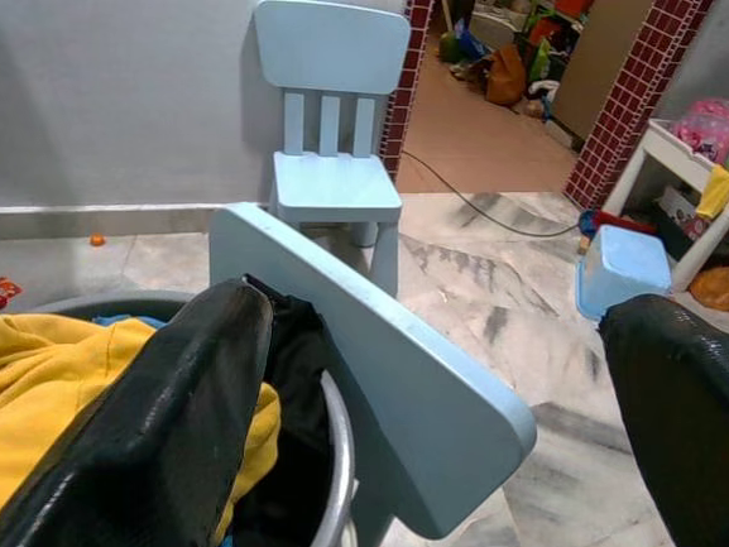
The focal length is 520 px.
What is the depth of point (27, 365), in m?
0.319
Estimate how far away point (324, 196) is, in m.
1.195
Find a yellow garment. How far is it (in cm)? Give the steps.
Location: (722, 183)
Endpoints: (708, 219), (727, 171)
Apparent size = sqrt((727 - 708)**2 + (219 - 171)**2) = 52 px
Physical size ~ 14.3 cm
Distance from the camera = focal length * physical size / apparent size = 520 * 14.3 / 52 = 143.0 cm
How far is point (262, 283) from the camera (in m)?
0.461
